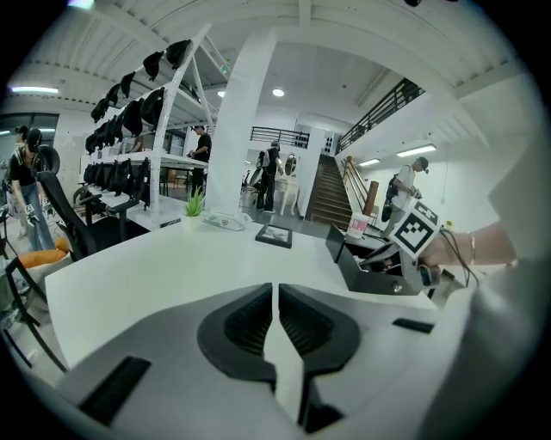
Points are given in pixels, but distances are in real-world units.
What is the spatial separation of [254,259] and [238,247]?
0.07 meters

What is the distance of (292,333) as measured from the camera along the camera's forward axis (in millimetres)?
80

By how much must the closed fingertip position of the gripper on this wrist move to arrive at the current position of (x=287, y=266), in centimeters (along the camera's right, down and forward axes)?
(2.1, 5.9, 18.7)

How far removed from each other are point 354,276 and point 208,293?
280 mm

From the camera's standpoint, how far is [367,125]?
321.9 centimetres

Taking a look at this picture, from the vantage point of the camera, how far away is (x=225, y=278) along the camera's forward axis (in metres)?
0.22

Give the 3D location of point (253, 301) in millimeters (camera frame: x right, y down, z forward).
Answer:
(-14, 52, 75)

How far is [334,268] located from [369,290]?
106mm

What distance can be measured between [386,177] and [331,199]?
199.4cm

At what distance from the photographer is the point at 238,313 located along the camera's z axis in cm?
6.2

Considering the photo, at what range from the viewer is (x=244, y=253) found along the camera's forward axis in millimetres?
317

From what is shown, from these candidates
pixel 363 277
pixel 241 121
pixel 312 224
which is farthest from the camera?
pixel 312 224

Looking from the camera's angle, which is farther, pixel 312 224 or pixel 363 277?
pixel 312 224

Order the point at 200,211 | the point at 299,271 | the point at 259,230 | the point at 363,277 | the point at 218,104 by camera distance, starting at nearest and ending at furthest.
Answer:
1. the point at 363,277
2. the point at 299,271
3. the point at 200,211
4. the point at 259,230
5. the point at 218,104

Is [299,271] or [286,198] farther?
[286,198]

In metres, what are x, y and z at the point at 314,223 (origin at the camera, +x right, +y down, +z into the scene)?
(0.915, 0.100, 2.927)

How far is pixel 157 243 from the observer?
0.26m

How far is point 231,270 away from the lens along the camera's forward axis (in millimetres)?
249

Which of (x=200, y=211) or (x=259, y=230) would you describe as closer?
(x=200, y=211)

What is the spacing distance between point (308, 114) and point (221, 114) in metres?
5.65

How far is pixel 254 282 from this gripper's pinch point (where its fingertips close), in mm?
145

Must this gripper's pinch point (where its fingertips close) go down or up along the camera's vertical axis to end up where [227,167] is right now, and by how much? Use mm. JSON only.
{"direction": "up", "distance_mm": 482}

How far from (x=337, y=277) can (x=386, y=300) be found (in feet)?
0.42

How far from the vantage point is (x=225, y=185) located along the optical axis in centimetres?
102.6

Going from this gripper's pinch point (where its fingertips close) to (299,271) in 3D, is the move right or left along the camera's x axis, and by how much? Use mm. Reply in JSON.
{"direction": "right", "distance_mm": 48}

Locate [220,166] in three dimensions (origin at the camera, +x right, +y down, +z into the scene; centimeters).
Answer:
(-43.9, -43.4, 96.6)

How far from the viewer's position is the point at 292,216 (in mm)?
3097
